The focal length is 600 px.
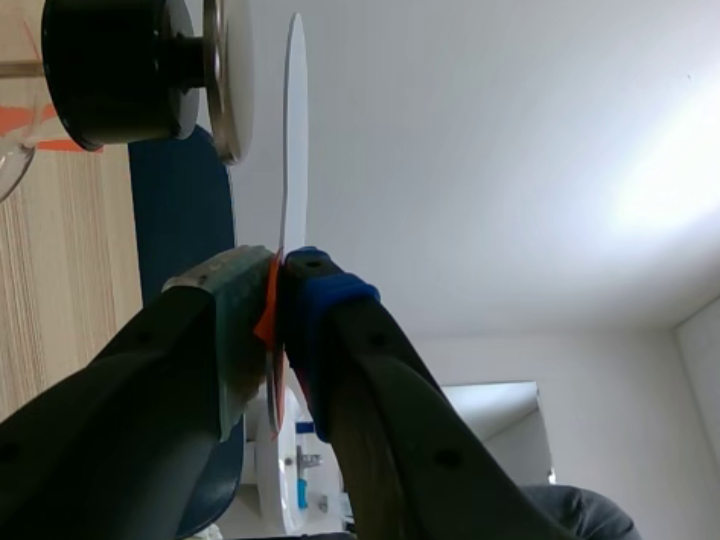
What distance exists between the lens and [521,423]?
2.98m

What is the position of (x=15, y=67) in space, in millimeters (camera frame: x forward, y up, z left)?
(124, 44, 75)

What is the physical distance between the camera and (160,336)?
0.09 meters

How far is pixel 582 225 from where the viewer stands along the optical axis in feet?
6.58

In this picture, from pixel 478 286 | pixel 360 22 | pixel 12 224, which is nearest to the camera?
pixel 12 224

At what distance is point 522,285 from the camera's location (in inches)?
94.84

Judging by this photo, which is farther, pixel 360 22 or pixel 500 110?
pixel 500 110

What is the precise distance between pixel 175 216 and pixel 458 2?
2.766ft

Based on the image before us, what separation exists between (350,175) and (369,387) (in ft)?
5.31

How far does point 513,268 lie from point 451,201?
22.38 inches

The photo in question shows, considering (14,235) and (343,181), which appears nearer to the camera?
(14,235)

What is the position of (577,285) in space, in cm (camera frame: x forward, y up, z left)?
(242.9, -6.0, -87.3)

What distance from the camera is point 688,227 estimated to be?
80.76 inches

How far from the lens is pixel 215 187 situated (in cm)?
60.5

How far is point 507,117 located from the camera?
149.7cm

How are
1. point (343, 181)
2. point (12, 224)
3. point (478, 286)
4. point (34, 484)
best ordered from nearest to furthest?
1. point (34, 484)
2. point (12, 224)
3. point (343, 181)
4. point (478, 286)

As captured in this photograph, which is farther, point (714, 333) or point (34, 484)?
point (714, 333)

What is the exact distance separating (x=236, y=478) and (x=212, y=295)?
1.975 ft

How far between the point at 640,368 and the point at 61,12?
10.247 ft

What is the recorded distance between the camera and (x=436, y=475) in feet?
0.22

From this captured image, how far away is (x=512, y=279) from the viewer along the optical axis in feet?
7.74

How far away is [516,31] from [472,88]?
181 millimetres

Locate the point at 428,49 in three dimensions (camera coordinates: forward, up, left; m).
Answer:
(1.273, 0.475, -0.147)
